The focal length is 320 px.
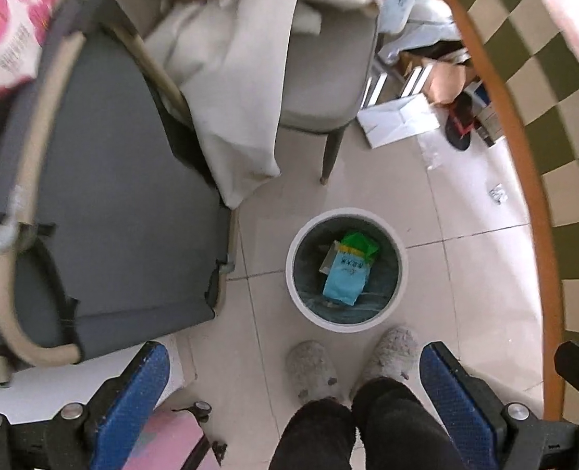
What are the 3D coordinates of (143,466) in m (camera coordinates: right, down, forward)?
(-0.298, 0.462, 0.472)

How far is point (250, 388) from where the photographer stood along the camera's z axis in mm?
850

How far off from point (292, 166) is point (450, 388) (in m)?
0.90

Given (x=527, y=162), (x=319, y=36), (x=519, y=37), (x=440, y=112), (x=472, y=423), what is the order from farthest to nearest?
(x=440, y=112) → (x=319, y=36) → (x=527, y=162) → (x=519, y=37) → (x=472, y=423)

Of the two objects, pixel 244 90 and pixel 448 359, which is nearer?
pixel 448 359

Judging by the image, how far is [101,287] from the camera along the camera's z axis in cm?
34.9

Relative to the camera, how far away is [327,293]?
2.476 feet

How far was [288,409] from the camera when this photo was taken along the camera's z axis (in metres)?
0.84

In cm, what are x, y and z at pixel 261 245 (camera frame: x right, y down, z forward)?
(-7.8, 3.1, 90.8)

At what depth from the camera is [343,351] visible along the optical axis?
86.2cm

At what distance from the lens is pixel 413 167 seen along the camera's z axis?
3.073 ft

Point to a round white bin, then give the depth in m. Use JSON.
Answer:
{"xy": [298, 288], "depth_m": 0.661}

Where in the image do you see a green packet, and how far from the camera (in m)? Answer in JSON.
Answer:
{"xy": [359, 244], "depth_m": 0.723}

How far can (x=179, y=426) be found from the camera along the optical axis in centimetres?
65.8

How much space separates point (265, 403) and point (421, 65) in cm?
110.6

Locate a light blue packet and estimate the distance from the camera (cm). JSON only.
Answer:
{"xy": [345, 279], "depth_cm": 74.1}

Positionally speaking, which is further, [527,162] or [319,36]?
[319,36]

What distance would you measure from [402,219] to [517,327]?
0.57 metres

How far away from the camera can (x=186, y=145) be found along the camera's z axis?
0.57 meters

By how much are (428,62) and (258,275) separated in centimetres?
81.6
